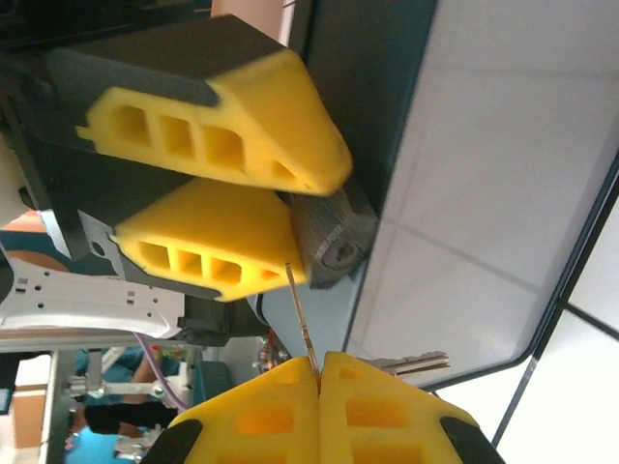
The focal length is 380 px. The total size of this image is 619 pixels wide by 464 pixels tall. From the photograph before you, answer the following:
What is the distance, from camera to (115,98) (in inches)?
3.46

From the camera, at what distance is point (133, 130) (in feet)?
0.315

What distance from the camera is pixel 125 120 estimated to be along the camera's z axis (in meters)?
0.094

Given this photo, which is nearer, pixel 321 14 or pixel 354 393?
pixel 354 393

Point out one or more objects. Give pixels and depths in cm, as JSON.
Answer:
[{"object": "keyhole", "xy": [338, 253], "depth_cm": 10.2}]

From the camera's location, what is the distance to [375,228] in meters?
0.099

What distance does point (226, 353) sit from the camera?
2.826 ft

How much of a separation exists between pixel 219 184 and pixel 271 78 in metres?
0.055

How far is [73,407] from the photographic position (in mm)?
943

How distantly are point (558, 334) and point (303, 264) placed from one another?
0.470 feet

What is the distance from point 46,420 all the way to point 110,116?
3.513 ft

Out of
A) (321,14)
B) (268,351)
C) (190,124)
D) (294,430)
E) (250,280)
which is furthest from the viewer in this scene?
(268,351)

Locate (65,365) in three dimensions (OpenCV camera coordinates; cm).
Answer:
(-60.0, 32.0, 93.1)

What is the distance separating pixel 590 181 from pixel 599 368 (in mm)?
80

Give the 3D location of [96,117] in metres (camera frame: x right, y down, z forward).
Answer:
(-0.052, -0.029, 0.092)

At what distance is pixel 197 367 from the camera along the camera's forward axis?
838 mm

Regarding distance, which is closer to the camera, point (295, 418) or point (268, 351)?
point (295, 418)

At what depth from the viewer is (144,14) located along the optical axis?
11.9 centimetres
